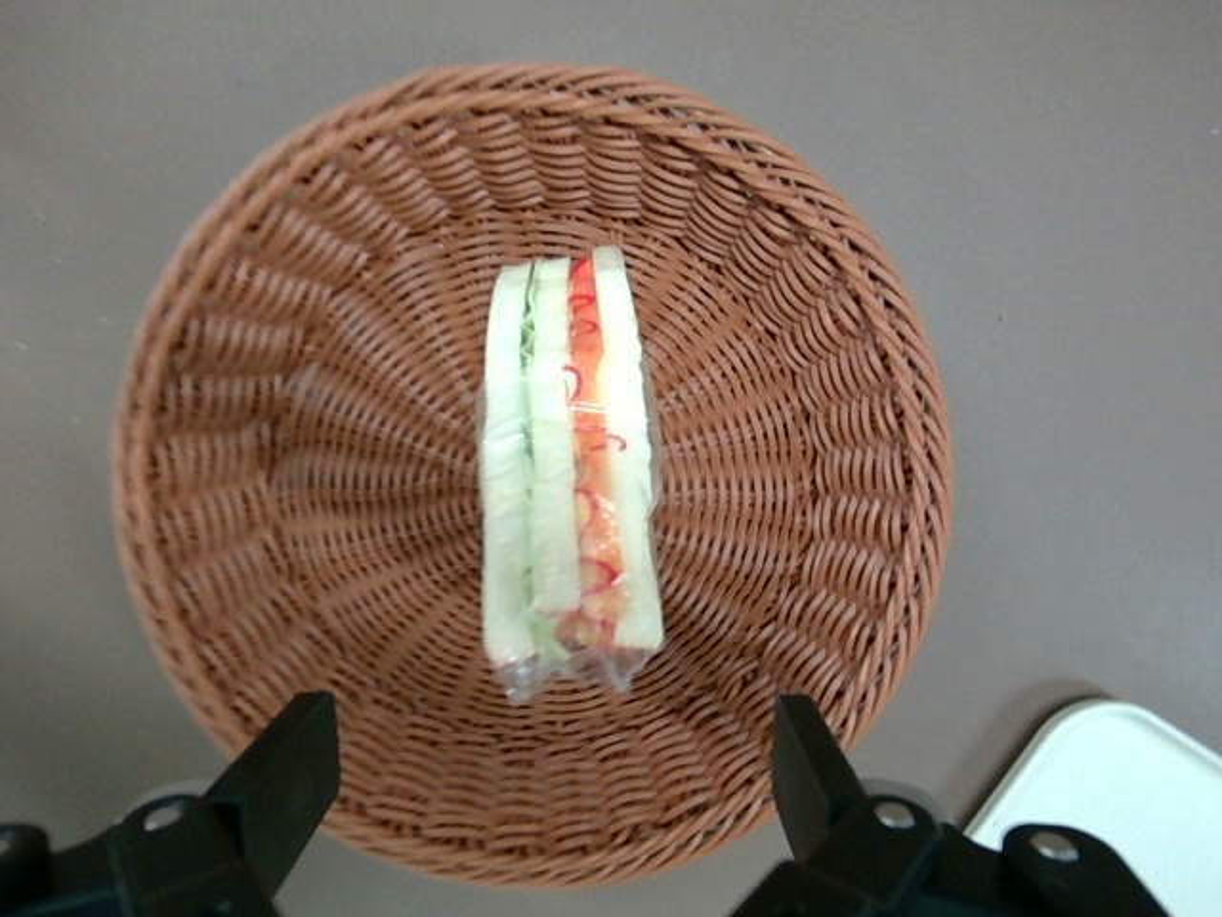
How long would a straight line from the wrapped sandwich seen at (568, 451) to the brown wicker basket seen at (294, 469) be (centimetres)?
14.4 centimetres

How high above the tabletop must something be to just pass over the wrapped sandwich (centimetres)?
12.0 centimetres

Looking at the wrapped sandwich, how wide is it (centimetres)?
5.0 centimetres

